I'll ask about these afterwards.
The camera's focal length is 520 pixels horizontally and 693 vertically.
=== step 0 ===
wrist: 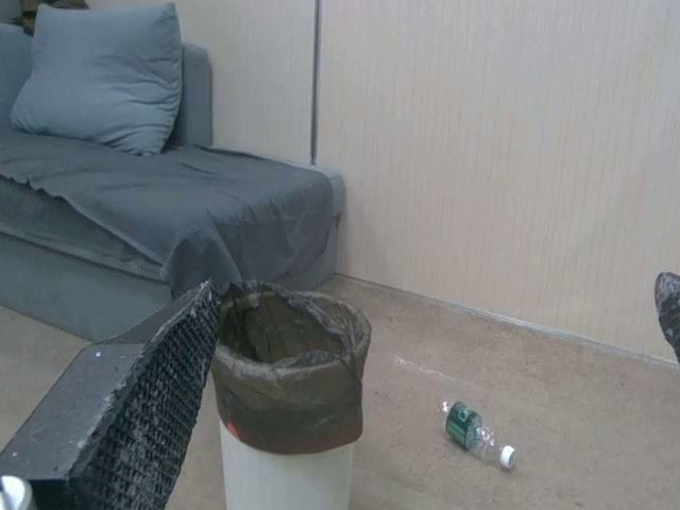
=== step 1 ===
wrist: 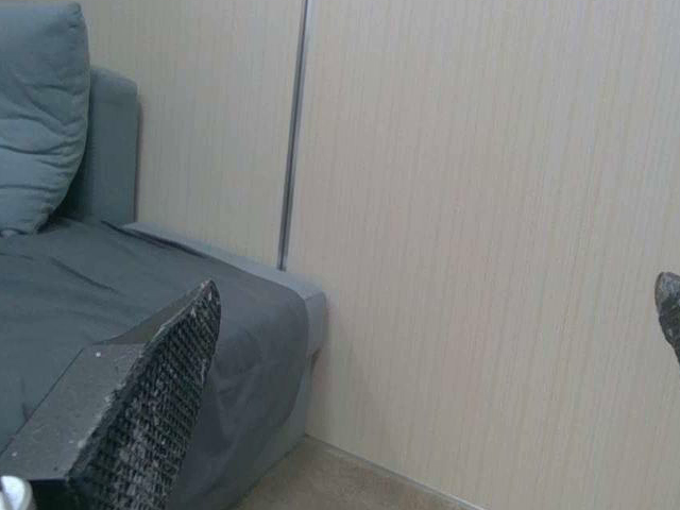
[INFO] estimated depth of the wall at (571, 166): 0.93 m.
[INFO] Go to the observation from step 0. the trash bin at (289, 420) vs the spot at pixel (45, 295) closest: The trash bin at (289, 420).
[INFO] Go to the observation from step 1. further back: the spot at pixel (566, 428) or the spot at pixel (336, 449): The spot at pixel (336, 449).
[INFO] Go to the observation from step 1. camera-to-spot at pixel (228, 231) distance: 1.29 m.
